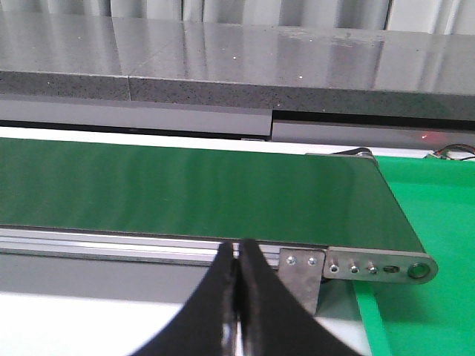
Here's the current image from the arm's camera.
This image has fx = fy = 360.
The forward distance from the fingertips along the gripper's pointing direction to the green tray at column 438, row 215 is 287 mm.
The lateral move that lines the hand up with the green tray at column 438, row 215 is 231 mm right.
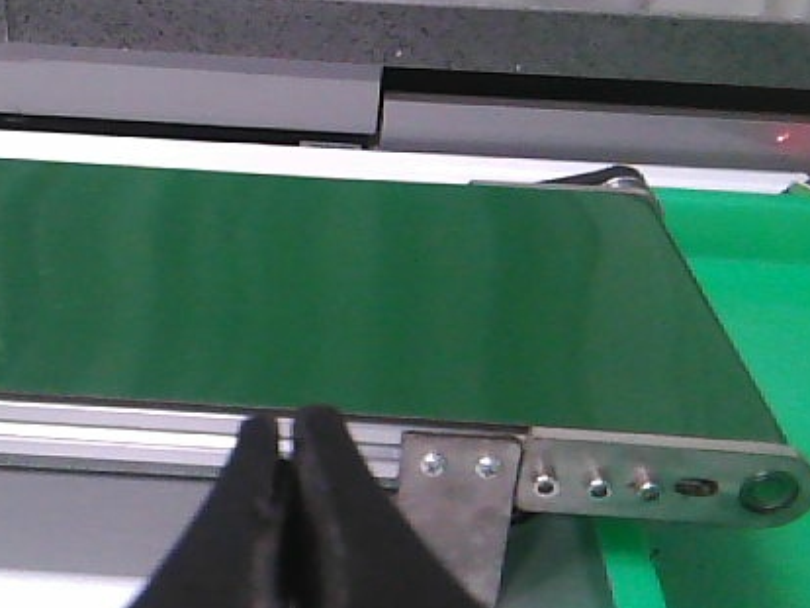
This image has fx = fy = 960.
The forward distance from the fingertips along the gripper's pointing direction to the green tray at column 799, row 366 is 270 mm.
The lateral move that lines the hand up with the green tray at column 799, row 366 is 214 mm right.
